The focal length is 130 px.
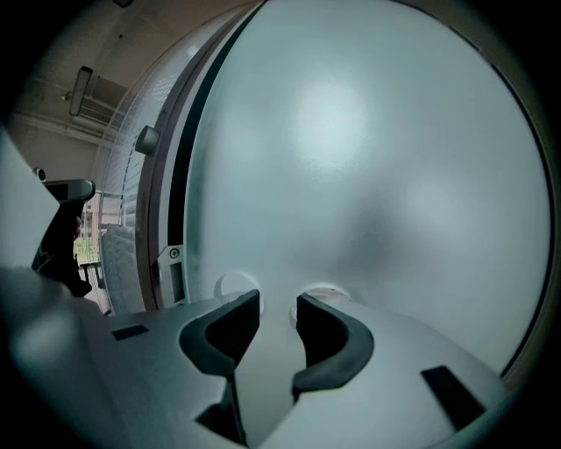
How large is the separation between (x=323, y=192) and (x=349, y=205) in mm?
30

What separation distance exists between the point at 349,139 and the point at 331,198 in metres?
0.071

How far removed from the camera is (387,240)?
11.8 cm

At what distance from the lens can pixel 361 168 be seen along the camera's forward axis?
0.394ft

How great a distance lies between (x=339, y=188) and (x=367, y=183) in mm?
33

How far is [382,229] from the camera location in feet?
0.390

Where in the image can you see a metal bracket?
[173, 255]

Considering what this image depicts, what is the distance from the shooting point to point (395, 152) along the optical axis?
11.3 cm

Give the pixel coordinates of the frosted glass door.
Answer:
(377, 157)

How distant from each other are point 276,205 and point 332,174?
0.065 meters

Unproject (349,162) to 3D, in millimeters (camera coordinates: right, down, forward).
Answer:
(72, -64, 121)

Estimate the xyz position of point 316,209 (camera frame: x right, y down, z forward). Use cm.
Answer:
(3.5, -1.5, 12.6)

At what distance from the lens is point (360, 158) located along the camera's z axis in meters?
0.119

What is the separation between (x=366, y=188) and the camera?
120mm

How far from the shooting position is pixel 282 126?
0.127m

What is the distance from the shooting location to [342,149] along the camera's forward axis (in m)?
0.121
